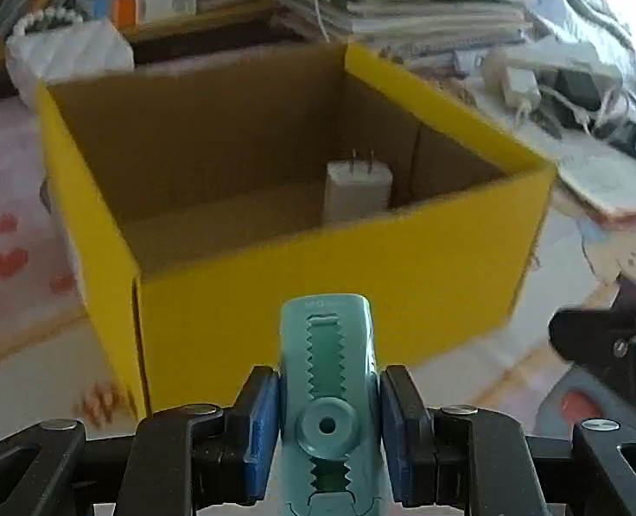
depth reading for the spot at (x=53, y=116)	0.340 metres
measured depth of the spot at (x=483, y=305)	0.379 metres
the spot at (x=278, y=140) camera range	0.493 metres
